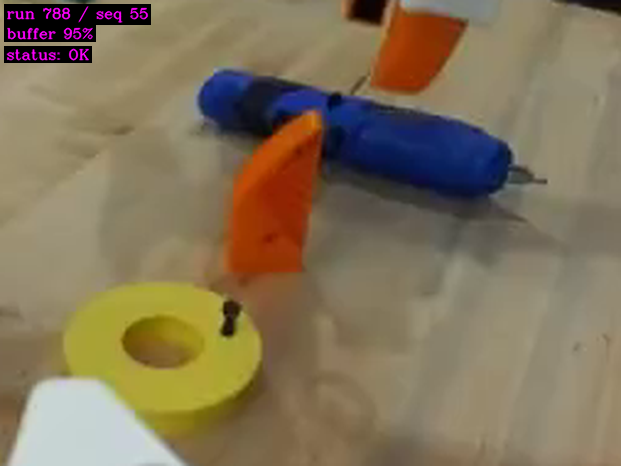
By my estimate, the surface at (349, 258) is 50 centimetres from the camera.
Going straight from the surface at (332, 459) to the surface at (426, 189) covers 24 centimetres.
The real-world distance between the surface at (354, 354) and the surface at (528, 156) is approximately 27 centimetres.
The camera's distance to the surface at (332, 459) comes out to 37 centimetres.
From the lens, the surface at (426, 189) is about 57 centimetres away.
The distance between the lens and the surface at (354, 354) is 43 centimetres.
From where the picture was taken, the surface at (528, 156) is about 64 centimetres away.
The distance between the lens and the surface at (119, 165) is 55 centimetres.
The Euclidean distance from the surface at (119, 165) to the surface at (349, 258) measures 16 centimetres.
